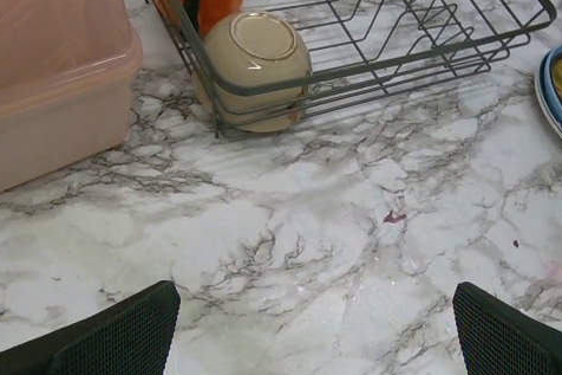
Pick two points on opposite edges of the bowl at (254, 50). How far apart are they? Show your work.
Physical span ~ 10.3 cm
Edge pixels: (241, 128), (266, 14)
Span in the image = sqrt((266 - 241)**2 + (128 - 14)**2) = 117 px
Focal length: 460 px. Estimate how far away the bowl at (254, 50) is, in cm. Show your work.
Depth = focal length * physical span / span in the image = 460 * 10.3 / 117 = 40.5 cm
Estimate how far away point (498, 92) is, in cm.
60.0
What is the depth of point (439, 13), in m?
0.63
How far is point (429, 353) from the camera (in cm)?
42.2
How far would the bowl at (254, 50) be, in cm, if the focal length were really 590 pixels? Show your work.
Depth = focal length * physical span / span in the image = 590 * 10.3 / 117 = 51.9 cm
